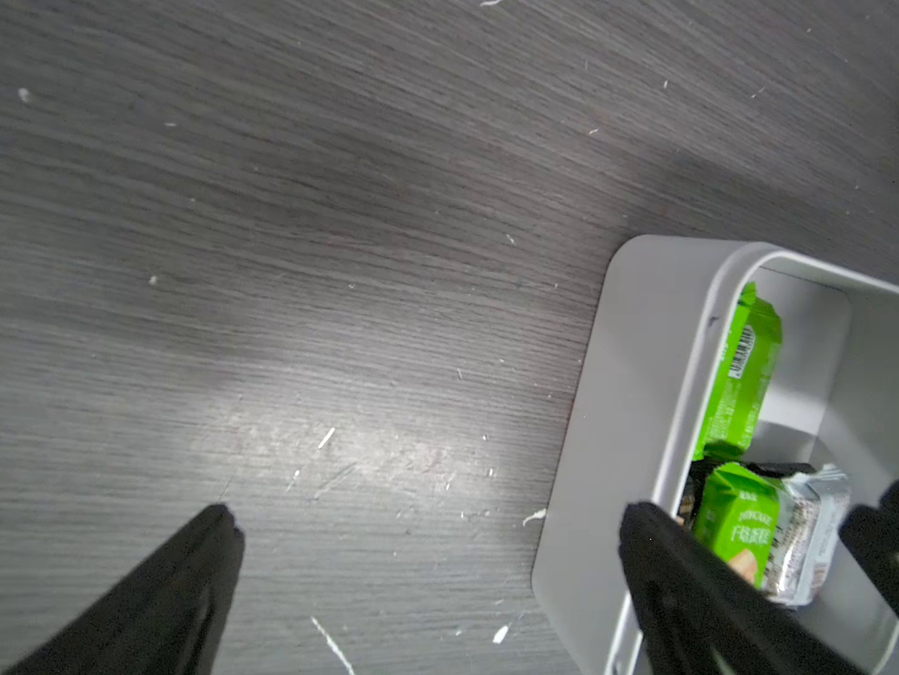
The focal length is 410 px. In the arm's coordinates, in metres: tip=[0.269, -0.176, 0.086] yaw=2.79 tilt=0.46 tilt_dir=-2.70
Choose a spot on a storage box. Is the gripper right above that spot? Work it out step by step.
Storage box: pixel (888, 359)
Where the gripper would land: (355, 409)
Gap right in the image ≈ 0.284 m
Gap up in the image ≈ 0.002 m
Image right, in the arm's axes = (cos(yaw), sin(yaw)) = (cos(2.79), sin(2.79)) = (-0.939, 0.344)
Image up, in the arm's axes = (-sin(yaw), cos(yaw)) = (-0.344, -0.939)
Move = gap right × image right + gap up × image up = 0.284 × (-0.939, 0.344) + 0.002 × (-0.344, -0.939) = (-0.267, 0.096) m
New position = tip + move = (0.269, -0.176) + (-0.267, 0.096) = (0.002, -0.080) m
Length of the move = √((-0.267)² + 0.096²) = 0.284 m
Lined up (within 0.02 m)? 0.284 ≥ 0.02, so no
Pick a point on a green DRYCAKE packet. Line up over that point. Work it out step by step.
Green DRYCAKE packet: pixel (741, 499)
Where the gripper would land: (355, 409)
Gap right in the image ≈ 0.174 m
Gap up in the image ≈ -0.051 m
Image right, in the arm's axes = (cos(yaw), sin(yaw)) = (cos(2.79), sin(2.79)) = (-0.939, 0.344)
Image up, in the arm's axes = (-sin(yaw), cos(yaw)) = (-0.344, -0.939)
Move = gap right × image right + gap up × image up = 0.174 × (-0.939, 0.344) + (-0.051) × (-0.344, -0.939) = (-0.146, 0.108) m
New position = tip + move = (0.269, -0.176) + (-0.146, 0.108) = (0.123, -0.068) m
Length of the move = √((-0.146)² + 0.108²) = 0.182 m
Lined up to begin with (within 0.02 m)? 0.182 ≥ 0.02, so no
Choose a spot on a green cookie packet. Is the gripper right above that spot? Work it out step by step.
Green cookie packet: pixel (753, 335)
Where the gripper would land: (355, 409)
Gap right in the image ≈ 0.186 m
Gap up in the image ≈ 0.019 m
Image right, in the arm's axes = (cos(yaw), sin(yaw)) = (cos(2.79), sin(2.79)) = (-0.939, 0.344)
Image up, in the arm's axes = (-sin(yaw), cos(yaw)) = (-0.344, -0.939)
Move = gap right × image right + gap up × image up = 0.186 × (-0.939, 0.344) + 0.019 × (-0.344, -0.939) = (-0.181, 0.046) m
New position = tip + move = (0.269, -0.176) + (-0.181, 0.046) = (0.088, -0.130) m
Length of the move = √((-0.181)² + 0.046²) = 0.187 m
Lined up (within 0.02 m)? 0.187 ≥ 0.02, so no
